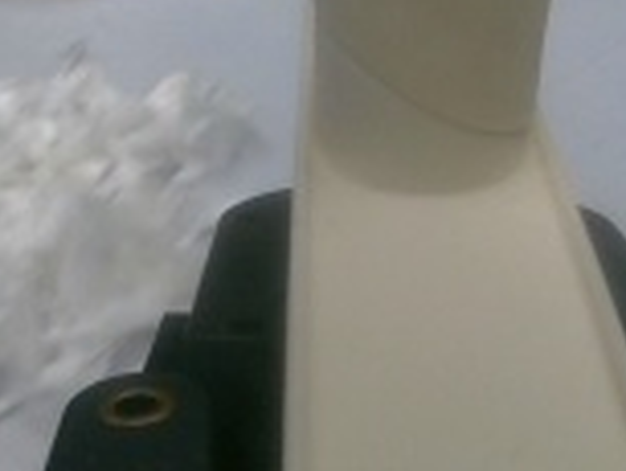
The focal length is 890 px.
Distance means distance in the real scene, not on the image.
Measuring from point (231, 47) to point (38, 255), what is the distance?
11.3cm

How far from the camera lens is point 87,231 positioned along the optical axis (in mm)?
238

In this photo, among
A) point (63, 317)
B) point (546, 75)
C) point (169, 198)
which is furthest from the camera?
point (546, 75)

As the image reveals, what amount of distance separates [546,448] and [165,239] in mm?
174

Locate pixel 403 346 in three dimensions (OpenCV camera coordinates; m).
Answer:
(0.008, 0.010, 0.081)

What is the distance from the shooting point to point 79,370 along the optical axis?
0.20 metres

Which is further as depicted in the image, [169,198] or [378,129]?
[169,198]

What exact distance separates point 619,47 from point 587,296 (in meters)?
0.27

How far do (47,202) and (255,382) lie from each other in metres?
0.18

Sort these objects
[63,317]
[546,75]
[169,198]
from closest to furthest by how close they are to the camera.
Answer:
[63,317], [169,198], [546,75]

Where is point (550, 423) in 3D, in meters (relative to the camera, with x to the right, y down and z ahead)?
(0.020, 0.016, 0.074)

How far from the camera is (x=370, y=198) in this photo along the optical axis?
0.307 ft

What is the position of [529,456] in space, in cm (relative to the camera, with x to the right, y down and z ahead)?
(1.8, 1.8, 7.2)

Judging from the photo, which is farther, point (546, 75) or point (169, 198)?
point (546, 75)

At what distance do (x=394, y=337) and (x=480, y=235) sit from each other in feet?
0.05

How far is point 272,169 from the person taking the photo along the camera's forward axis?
10.26 inches

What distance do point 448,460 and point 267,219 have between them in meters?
0.04

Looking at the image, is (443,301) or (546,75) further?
(546,75)

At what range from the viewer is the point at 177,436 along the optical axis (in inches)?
2.74

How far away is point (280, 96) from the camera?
28.8cm

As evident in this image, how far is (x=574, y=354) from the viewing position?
7.9cm

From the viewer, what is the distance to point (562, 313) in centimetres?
8.3

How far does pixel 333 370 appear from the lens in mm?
79
